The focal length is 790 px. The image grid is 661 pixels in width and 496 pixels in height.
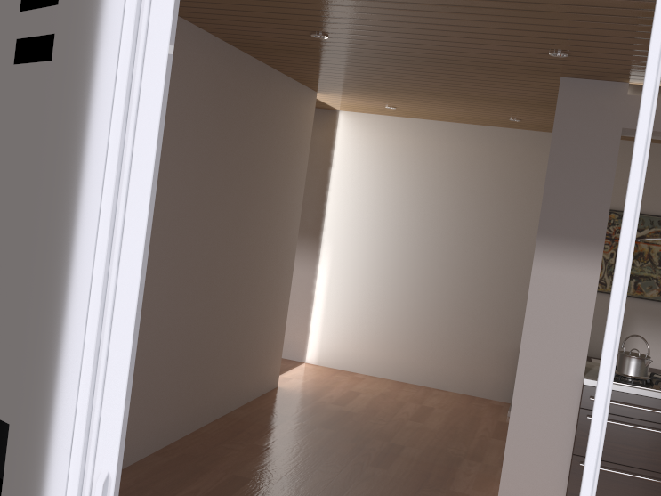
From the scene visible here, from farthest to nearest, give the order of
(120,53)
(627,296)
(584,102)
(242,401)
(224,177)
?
(627,296) > (242,401) > (224,177) > (584,102) > (120,53)

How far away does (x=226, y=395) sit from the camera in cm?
612

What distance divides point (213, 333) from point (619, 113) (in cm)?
311

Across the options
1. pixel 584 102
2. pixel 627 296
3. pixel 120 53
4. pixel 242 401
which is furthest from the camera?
pixel 627 296

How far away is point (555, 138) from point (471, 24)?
4.29 ft

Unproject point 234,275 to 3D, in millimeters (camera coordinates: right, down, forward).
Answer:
(-719, 206, 5922)

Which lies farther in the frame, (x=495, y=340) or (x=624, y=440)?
(x=495, y=340)

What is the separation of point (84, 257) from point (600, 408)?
1.17 metres

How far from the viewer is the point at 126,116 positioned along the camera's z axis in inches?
71.8

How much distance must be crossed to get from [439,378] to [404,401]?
810mm

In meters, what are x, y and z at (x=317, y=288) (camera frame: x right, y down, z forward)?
(-0.14, 0.44, 8.40)

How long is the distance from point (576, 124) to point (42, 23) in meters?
3.67

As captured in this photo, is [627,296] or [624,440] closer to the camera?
[624,440]

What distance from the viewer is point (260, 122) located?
596 cm

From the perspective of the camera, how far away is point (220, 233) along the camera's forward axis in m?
5.57

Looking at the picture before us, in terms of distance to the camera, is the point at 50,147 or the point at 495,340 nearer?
the point at 50,147

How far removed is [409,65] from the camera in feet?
16.8

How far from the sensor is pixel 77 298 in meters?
1.85

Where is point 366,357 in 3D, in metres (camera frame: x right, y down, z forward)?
(0.37, 1.14, 8.26)

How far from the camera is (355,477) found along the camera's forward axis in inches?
202

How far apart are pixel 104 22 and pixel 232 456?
391 cm

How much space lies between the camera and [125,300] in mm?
1845

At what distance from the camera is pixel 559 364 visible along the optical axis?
4858 millimetres
